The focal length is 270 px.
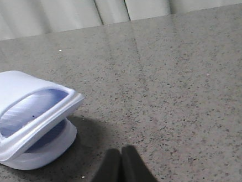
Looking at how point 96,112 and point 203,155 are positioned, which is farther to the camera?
point 96,112

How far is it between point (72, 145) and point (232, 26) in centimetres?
33.2

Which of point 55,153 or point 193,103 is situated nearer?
point 55,153

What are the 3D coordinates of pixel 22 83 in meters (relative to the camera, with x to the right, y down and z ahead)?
(-0.099, -0.007, 0.273)

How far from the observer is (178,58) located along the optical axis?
416mm

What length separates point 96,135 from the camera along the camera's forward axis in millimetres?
317

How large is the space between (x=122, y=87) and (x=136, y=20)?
0.284m

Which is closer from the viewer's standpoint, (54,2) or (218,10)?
(218,10)

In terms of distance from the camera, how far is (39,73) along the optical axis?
0.526 m

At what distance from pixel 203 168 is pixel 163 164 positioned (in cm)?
3.6

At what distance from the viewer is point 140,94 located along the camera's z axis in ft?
1.192

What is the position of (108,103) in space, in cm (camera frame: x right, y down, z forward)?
(-1.7, 1.7, 36.7)

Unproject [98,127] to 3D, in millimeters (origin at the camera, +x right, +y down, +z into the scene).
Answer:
(-27, 44, 328)

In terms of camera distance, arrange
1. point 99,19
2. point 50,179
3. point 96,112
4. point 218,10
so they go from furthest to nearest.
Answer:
point 99,19 → point 218,10 → point 96,112 → point 50,179

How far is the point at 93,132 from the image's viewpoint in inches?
12.73

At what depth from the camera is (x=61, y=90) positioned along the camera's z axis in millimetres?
266

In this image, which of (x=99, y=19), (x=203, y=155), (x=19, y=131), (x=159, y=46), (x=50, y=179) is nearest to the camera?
(x=19, y=131)

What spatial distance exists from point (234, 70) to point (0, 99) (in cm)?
27.5

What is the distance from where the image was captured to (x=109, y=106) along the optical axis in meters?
0.360

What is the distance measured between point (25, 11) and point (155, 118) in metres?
0.570

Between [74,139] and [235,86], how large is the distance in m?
0.197

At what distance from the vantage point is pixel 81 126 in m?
0.339

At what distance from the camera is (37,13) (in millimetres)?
729
